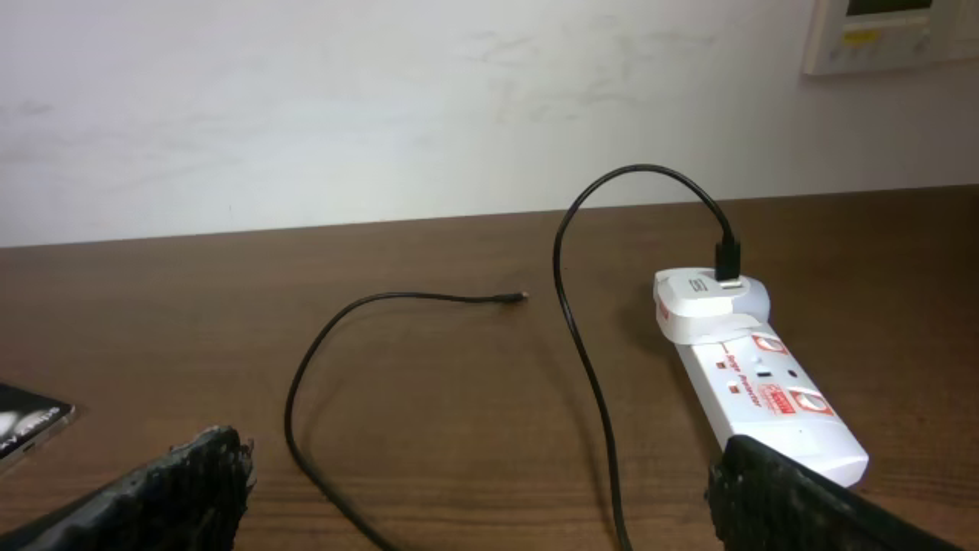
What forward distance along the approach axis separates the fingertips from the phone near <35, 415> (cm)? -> 21.1 centimetres
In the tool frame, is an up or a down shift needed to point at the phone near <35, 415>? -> down
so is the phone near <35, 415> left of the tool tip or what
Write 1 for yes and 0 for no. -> 1
